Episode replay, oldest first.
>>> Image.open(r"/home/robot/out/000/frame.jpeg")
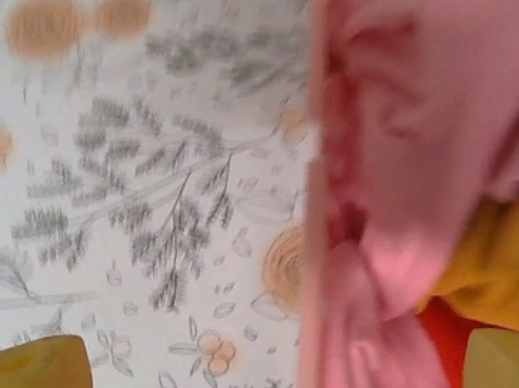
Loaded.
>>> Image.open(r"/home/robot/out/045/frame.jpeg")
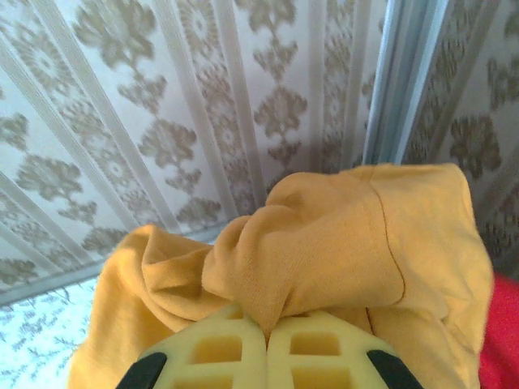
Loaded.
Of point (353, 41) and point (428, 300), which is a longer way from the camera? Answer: point (353, 41)
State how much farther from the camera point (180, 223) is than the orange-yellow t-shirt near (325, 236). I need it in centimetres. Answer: 39.1 cm
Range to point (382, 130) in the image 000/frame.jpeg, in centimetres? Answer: 17.6 cm
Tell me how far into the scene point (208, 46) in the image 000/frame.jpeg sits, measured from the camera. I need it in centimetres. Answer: 27.7 cm
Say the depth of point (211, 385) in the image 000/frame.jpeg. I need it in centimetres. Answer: 23.5 cm
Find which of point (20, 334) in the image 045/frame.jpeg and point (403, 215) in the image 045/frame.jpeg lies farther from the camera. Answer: point (20, 334) in the image 045/frame.jpeg
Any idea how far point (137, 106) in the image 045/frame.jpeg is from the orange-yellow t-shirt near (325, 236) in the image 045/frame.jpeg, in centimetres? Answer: 30.0 cm
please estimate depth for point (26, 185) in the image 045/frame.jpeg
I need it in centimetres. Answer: 35.9 cm
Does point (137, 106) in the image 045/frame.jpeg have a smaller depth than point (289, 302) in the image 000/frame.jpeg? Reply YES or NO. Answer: NO
